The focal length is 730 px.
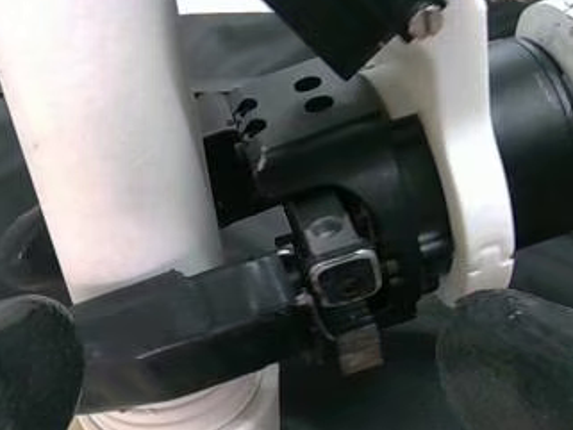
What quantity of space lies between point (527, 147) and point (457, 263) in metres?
0.027

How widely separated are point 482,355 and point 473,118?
0.063 metres

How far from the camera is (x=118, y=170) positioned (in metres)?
0.148

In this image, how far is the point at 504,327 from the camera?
88 mm

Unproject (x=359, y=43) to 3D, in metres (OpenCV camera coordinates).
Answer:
(0.012, -0.030, 0.133)

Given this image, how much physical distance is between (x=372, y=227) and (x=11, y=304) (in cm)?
8.3

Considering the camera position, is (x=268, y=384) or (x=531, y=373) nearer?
(x=531, y=373)

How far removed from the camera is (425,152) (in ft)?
0.488

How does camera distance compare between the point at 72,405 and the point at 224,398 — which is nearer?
the point at 72,405

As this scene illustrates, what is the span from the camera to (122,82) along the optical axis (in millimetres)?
144

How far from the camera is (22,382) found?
0.077 metres

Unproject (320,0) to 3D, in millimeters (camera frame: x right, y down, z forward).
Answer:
(5, -36, 127)

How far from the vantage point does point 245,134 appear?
159 millimetres

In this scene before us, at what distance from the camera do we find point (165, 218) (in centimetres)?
15.5

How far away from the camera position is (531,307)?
3.48 inches

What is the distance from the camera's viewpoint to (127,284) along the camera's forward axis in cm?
15.6

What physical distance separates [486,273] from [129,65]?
83 mm

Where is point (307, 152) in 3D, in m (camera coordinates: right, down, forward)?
(0.004, -0.012, 0.147)

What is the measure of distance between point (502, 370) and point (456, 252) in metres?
0.067

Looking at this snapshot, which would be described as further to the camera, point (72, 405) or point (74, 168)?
point (74, 168)

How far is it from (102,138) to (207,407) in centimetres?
6.6
